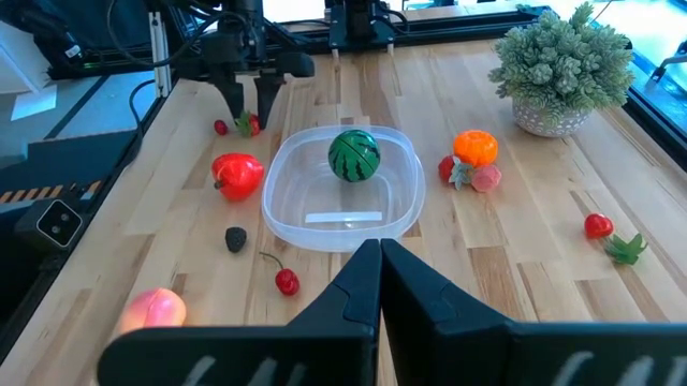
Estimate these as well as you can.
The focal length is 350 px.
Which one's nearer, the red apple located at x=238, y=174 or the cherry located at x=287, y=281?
cherry

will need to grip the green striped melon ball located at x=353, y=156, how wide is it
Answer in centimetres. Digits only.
5.9

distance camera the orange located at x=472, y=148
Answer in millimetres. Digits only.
418

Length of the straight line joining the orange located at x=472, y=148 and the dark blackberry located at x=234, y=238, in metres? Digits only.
0.295

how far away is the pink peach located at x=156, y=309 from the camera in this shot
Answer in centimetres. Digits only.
30.4

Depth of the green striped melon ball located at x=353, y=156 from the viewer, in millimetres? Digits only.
395

